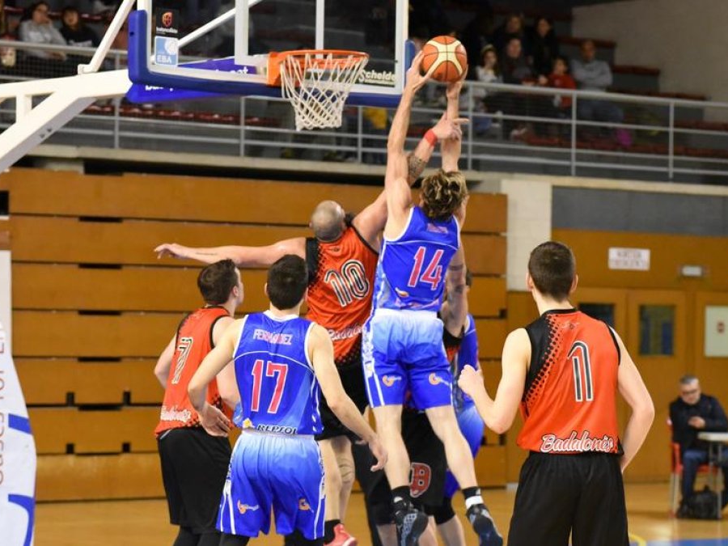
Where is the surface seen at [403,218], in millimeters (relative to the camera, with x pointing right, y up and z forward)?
(210, 290, 8217)

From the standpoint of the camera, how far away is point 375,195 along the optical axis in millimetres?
16281

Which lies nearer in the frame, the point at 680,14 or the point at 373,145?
the point at 373,145

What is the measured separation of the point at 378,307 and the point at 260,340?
1398 mm

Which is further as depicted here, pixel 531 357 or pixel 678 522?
pixel 678 522

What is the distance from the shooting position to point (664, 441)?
18.1m

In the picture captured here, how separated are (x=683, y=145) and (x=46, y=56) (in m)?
8.58

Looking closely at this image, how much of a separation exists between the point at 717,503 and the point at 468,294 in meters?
3.80

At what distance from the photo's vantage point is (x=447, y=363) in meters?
8.42

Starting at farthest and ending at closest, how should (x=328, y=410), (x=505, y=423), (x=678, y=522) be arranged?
(x=678, y=522) → (x=328, y=410) → (x=505, y=423)

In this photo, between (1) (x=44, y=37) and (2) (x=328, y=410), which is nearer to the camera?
(2) (x=328, y=410)

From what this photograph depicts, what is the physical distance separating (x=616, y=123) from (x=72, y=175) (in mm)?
6968

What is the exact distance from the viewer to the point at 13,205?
48.3 ft

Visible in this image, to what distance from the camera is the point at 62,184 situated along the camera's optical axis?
14.9 meters

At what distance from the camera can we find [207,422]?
7.77 meters

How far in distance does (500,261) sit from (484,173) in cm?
99

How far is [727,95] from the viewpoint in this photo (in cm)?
2068

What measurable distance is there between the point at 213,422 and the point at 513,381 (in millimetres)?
2304

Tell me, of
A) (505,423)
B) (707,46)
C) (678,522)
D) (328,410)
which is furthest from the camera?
(707,46)

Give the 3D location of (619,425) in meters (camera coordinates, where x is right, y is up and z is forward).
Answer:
(3.02, -1.81, 18.15)

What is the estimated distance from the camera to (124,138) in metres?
15.5

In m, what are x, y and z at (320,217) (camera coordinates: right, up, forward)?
(-0.25, 0.31, 8.74)

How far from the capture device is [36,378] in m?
14.9
